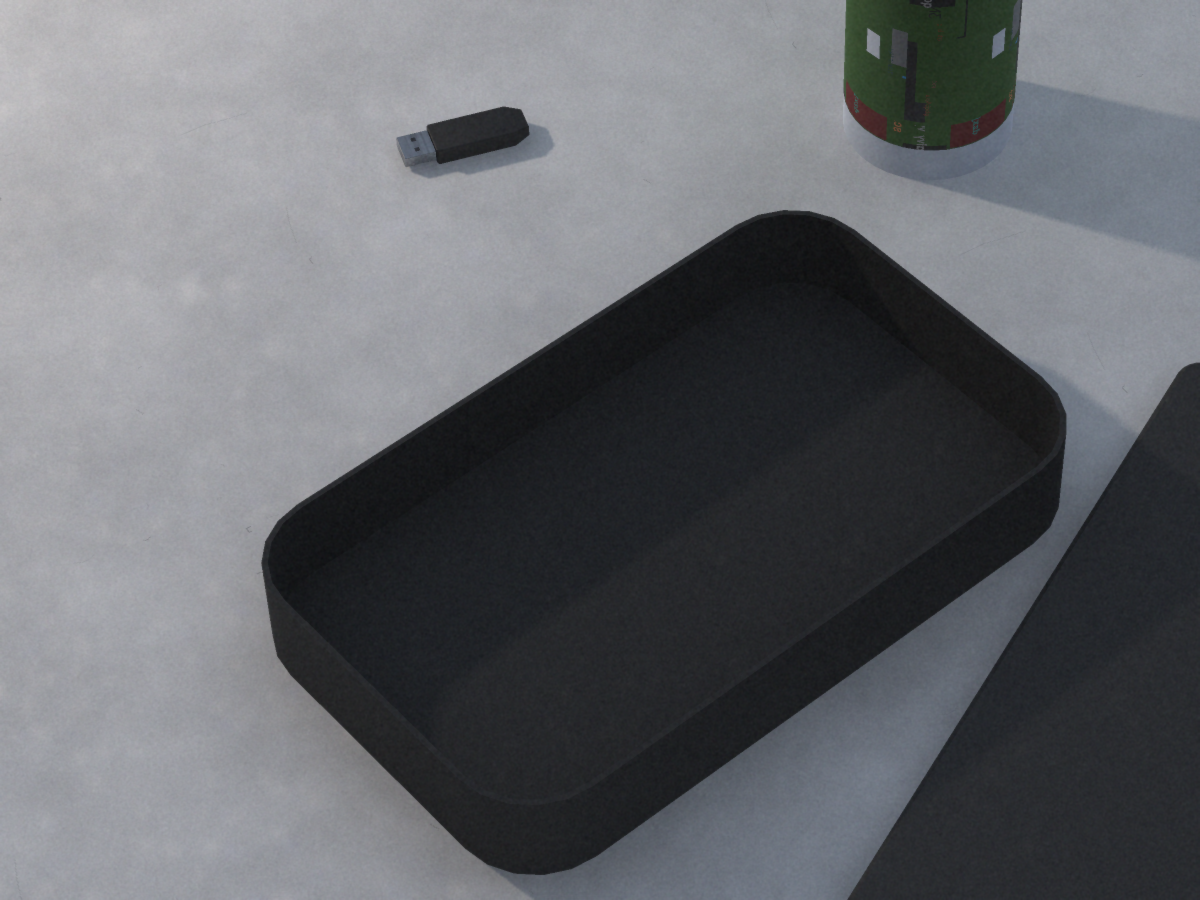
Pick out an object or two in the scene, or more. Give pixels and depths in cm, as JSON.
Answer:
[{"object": "plug", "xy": [464, 136], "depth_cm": 133.3}]

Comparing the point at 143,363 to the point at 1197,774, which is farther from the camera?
the point at 143,363

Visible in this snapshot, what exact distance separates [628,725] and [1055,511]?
166 millimetres

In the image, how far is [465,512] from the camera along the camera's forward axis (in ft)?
4.008

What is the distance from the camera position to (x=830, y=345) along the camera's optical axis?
1.266 meters

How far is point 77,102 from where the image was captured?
136.2 cm

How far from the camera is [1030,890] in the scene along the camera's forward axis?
1106 millimetres

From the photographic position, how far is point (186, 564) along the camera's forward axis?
1214mm

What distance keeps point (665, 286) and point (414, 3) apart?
207mm

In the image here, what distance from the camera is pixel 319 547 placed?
1.200 meters

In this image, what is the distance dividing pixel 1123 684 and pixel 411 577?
235 millimetres

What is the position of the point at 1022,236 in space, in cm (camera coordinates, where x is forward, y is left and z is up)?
(130.2, -15.1, 7.6)

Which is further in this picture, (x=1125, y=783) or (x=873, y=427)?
(x=873, y=427)

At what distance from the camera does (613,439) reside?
48.85 inches

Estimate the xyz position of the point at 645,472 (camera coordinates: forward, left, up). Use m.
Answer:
(1.231, -0.015, -0.008)

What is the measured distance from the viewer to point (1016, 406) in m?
1.227

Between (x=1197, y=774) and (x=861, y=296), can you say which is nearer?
(x=1197, y=774)

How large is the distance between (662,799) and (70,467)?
0.248 metres
